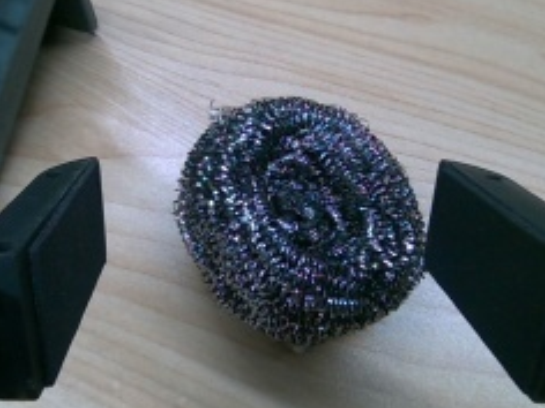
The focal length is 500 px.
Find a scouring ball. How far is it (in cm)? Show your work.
Pixel: (299, 217)
Edge pixels: (260, 101), (338, 335)
Size in pixels = sqrt((338 - 260)^2 + (335 - 101)^2) = 247 px
Real size: about 6.5 cm
Depth = focal length * real size / size in pixels = 500 * 6.5 / 247 = 13.2 cm
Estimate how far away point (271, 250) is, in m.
0.123
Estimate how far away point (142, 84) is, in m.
0.191
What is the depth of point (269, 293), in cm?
12.2
